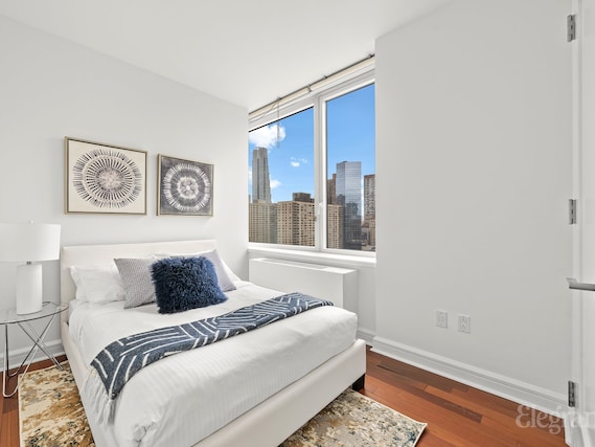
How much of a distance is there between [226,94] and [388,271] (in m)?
2.76

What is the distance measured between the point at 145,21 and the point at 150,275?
2016 millimetres

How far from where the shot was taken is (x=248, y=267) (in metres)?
3.97

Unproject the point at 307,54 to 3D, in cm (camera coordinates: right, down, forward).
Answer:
(9, -159, 274)

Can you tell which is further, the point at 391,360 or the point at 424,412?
the point at 391,360

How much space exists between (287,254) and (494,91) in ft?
7.98

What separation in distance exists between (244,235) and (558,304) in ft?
10.3

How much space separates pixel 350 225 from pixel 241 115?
2.07 meters

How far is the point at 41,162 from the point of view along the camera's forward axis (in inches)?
90.5

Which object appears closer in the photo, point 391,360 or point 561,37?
point 561,37

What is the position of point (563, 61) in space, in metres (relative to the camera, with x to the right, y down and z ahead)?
(1.56, -0.95, 1.76)

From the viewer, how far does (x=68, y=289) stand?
2.35m

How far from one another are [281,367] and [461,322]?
144 centimetres

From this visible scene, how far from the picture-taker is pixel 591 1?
1.12 metres

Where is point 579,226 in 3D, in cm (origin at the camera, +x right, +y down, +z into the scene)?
(137, 2, 146)

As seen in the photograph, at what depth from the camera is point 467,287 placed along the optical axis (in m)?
2.13

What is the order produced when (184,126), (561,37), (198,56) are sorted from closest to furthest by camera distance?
(561,37) → (198,56) → (184,126)

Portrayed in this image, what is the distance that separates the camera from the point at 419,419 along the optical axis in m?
1.71

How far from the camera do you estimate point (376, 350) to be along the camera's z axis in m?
2.60

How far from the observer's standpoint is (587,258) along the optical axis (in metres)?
1.27

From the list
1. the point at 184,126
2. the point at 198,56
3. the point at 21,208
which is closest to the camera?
the point at 21,208

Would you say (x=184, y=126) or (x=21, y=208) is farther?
(x=184, y=126)

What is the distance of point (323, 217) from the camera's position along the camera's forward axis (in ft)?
11.5
